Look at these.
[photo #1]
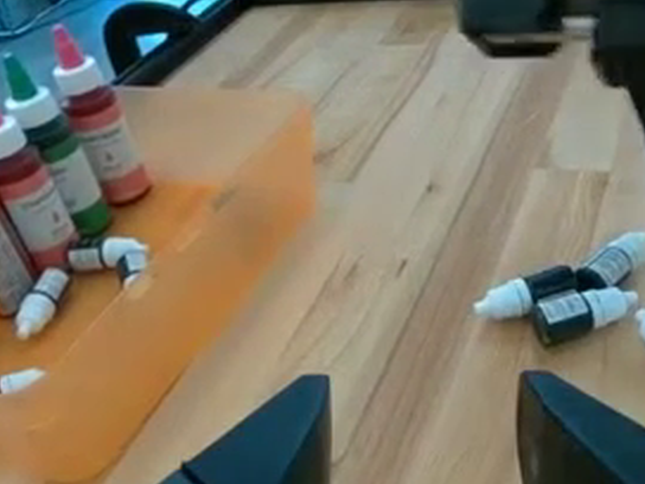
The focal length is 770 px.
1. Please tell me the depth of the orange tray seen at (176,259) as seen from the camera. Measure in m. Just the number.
0.362
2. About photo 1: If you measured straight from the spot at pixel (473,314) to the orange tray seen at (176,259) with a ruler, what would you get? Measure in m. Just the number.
0.144
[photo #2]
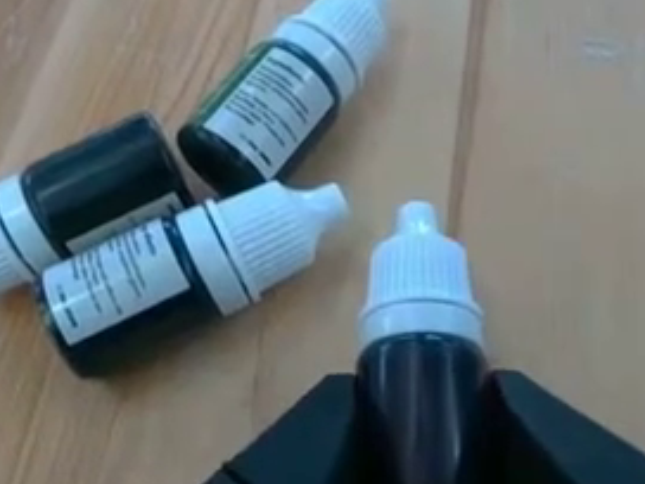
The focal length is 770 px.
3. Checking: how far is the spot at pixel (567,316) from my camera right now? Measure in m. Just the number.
0.117
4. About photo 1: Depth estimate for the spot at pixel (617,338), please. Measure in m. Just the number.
0.339
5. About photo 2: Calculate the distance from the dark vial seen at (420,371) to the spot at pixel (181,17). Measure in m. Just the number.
0.104
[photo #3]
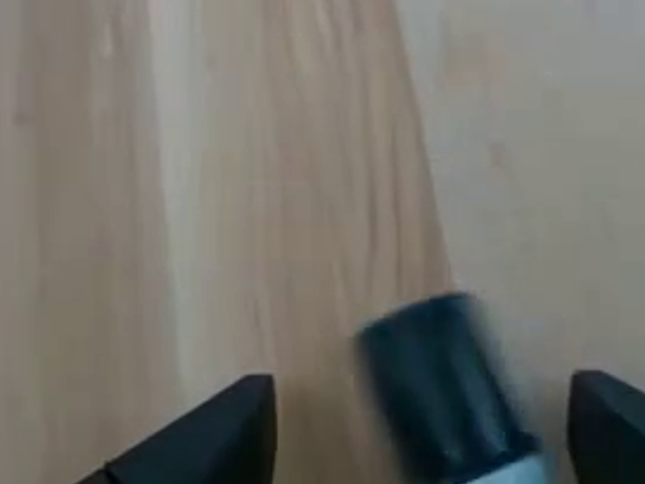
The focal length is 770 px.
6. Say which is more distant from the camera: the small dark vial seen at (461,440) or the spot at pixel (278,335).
spot at pixel (278,335)
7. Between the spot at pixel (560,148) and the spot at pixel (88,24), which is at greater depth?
spot at pixel (88,24)
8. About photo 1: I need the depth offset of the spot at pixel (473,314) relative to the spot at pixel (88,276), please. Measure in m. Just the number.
-0.091
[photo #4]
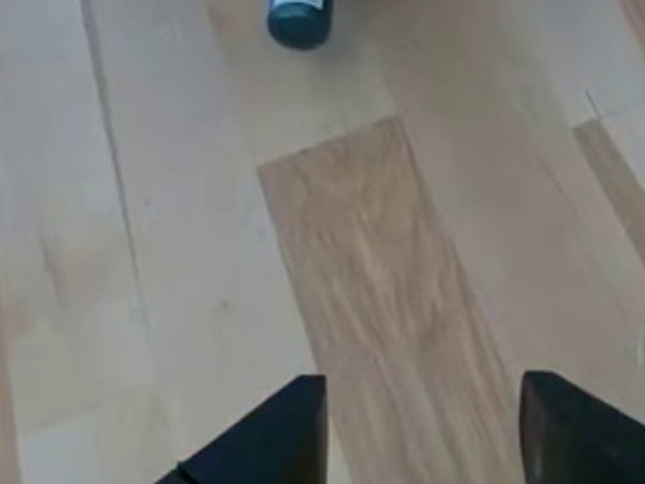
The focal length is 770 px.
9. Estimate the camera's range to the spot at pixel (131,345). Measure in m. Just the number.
0.222
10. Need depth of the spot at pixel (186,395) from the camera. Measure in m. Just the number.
0.211
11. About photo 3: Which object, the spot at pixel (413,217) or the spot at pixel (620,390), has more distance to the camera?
spot at pixel (413,217)
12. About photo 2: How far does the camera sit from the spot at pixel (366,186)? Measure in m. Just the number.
0.136
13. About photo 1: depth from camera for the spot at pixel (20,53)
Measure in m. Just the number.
3.511
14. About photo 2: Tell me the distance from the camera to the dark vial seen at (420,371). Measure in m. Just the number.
0.095
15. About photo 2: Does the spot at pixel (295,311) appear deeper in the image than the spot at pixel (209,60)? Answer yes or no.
No
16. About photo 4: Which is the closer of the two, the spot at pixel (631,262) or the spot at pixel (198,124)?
spot at pixel (631,262)
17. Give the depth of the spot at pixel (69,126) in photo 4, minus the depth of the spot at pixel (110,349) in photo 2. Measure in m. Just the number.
0.150
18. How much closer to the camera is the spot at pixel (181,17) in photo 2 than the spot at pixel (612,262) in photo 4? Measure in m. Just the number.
0.034
